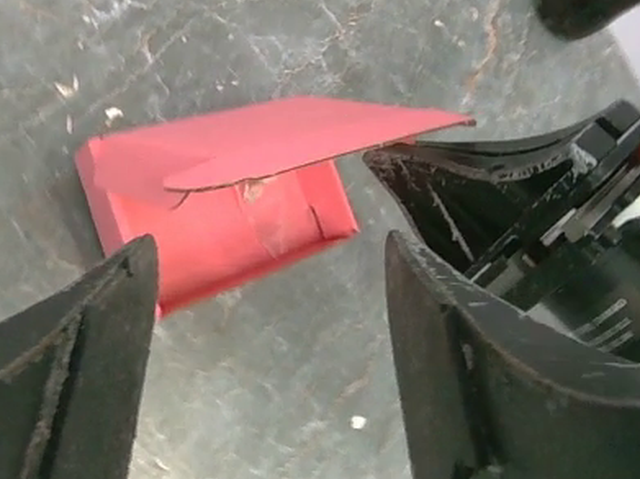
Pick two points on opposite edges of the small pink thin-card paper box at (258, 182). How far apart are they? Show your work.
True size ≈ 17.5 cm
Opposite edges: (99, 236), (459, 116)
Size in pixels = sqrt((459 - 99)^2 + (236 - 116)^2) = 379 px
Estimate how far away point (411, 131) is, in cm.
28.3
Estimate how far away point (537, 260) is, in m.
0.241
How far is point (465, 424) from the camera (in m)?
0.086
